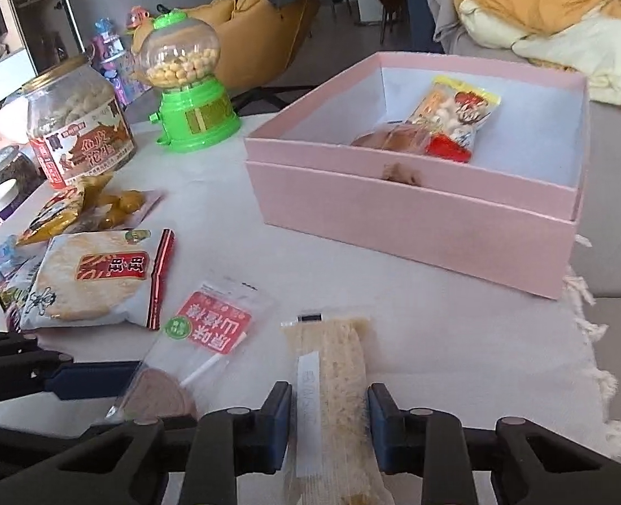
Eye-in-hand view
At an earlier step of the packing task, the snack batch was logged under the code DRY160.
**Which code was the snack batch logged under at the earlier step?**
DRY160

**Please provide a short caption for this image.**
A robotic gripper holds a wrapped snack above a table with assorted packaged foods and a pink box.

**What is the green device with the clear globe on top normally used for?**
Dispensing candy or small snacks

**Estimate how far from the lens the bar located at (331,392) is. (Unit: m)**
0.130

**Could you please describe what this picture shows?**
The picture shows a black gripper grasping a clear-wrapped snack over a table with a light cloth, on which there are other packaged snacks, jars, a green dispenser and an open pink box containing a few items.

